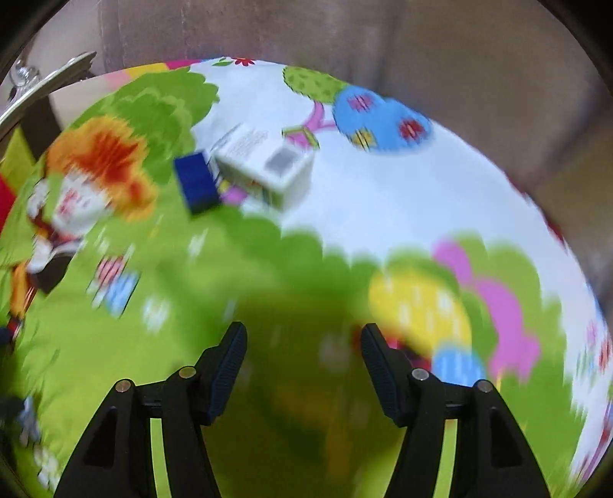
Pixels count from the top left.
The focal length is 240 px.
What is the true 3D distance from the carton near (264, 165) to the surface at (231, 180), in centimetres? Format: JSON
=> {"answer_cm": 4.1}
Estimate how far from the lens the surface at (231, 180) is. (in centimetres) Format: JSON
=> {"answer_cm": 17.5}
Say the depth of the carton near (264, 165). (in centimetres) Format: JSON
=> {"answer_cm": 14.8}
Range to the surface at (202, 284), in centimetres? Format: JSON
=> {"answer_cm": 14.0}
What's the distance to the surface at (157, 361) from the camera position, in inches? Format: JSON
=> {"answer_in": 4.4}
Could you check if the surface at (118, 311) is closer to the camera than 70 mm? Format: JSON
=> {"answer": false}
